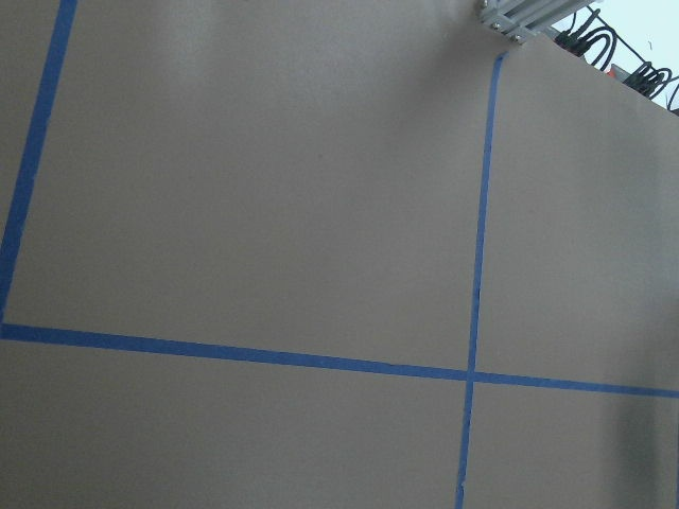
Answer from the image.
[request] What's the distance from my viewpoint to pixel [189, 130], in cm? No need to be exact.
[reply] 37 cm
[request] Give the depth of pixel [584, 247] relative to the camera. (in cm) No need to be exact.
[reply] 59 cm
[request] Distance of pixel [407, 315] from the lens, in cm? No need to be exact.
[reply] 46 cm
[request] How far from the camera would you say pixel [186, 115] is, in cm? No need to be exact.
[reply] 37 cm
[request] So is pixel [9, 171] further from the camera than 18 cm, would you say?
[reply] yes
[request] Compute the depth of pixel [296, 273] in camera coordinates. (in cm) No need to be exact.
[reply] 41 cm
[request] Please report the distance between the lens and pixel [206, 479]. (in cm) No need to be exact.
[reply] 36 cm
